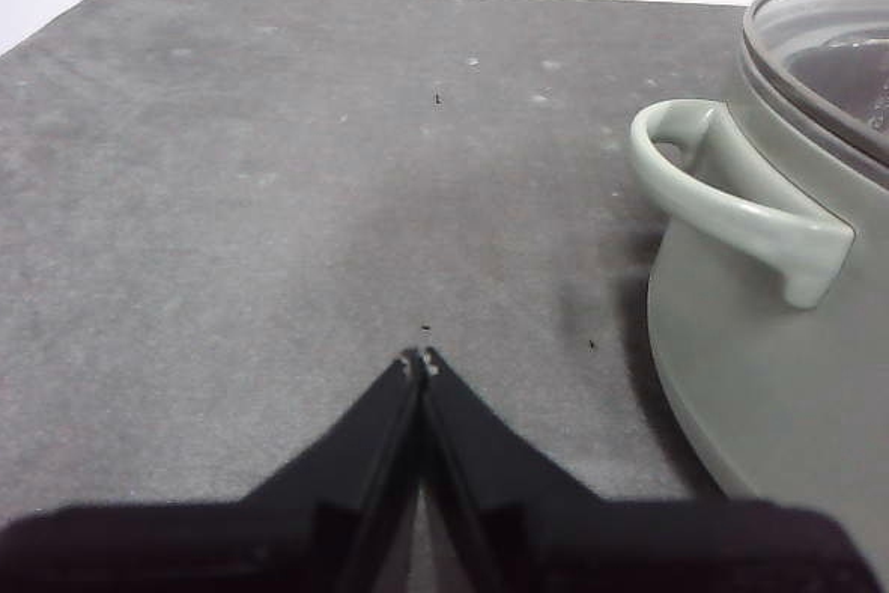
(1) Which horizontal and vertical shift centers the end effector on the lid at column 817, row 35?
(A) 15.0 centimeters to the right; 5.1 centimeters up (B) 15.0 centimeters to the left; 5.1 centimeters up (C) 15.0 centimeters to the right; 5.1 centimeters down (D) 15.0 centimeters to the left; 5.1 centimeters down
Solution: (A)
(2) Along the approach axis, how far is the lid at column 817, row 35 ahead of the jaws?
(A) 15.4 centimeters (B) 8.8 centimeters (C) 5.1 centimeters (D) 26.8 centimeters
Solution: (A)
